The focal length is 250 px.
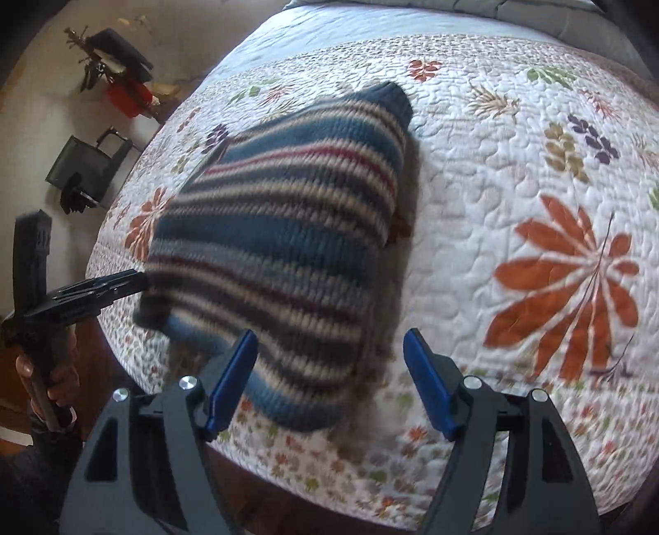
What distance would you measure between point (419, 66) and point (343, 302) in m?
0.409

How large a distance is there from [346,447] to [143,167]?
80.6 cm

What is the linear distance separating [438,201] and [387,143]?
2.87 inches

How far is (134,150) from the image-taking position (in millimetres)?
1309

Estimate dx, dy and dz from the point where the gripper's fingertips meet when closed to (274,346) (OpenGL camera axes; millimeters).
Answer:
(-35, -9, -14)

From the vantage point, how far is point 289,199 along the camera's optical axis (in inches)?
5.89

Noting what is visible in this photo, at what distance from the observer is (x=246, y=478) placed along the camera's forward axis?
0.172m

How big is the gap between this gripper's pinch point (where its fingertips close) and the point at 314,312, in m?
0.019

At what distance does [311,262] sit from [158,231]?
0.189 m

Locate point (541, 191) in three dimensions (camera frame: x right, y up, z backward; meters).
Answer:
(0.191, 0.071, -0.161)

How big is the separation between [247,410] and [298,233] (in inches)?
6.75

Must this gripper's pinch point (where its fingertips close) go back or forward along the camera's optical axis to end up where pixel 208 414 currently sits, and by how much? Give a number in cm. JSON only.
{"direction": "back", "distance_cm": 6.5}

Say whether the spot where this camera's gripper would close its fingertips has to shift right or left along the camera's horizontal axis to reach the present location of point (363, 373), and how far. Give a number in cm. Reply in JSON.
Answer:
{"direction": "right", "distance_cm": 2.4}

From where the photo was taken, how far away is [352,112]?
163mm

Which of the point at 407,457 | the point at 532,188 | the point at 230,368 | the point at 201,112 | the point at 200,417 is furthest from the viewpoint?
the point at 201,112

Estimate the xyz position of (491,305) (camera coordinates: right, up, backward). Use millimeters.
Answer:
(120, -26, -160)

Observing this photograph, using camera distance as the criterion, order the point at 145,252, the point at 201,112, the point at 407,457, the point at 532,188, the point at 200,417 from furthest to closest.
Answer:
1. the point at 201,112
2. the point at 145,252
3. the point at 532,188
4. the point at 407,457
5. the point at 200,417

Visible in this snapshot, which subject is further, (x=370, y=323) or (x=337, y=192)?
(x=370, y=323)

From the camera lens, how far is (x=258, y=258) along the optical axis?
0.504 ft

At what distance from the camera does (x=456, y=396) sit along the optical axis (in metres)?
0.070

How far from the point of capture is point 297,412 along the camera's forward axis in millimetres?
129

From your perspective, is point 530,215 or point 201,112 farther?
point 201,112

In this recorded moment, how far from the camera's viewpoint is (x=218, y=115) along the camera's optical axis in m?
0.449

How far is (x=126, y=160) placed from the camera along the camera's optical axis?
1290mm

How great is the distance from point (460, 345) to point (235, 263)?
0.171m

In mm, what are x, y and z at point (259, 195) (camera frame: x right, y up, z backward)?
(-50, 52, -164)

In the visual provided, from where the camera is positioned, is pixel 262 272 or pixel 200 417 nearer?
pixel 200 417
